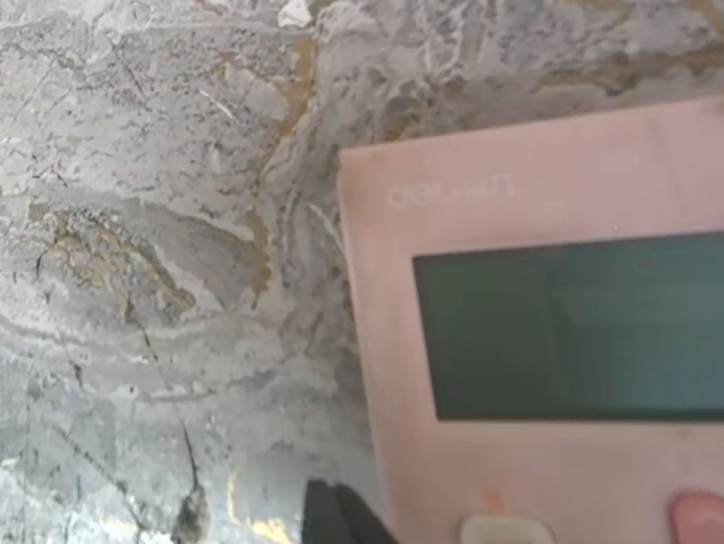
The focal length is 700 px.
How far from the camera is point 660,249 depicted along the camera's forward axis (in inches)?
4.62

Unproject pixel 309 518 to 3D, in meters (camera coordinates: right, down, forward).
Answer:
(-0.009, 0.030, 0.104)

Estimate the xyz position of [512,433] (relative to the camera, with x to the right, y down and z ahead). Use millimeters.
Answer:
(19, 21, 122)

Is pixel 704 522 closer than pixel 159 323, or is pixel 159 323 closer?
pixel 704 522

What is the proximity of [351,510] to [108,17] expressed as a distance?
0.100m

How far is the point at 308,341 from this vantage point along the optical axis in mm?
140

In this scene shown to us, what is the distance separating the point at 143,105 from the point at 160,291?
0.036 m

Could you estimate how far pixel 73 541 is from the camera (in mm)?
151

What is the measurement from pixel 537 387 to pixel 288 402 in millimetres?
44

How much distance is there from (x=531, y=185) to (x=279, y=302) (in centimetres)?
4.9

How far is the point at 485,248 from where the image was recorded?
120 millimetres

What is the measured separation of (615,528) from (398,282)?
40 mm

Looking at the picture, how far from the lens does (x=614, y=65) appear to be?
0.130 meters

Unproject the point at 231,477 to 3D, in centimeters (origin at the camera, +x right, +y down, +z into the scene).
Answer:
(-2.7, 3.7, 14.5)

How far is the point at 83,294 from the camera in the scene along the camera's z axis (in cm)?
14.5

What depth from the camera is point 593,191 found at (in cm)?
11.7

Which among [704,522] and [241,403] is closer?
[704,522]

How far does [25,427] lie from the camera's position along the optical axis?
150 millimetres

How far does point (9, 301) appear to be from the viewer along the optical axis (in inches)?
5.80

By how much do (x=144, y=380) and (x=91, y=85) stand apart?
5.9 centimetres
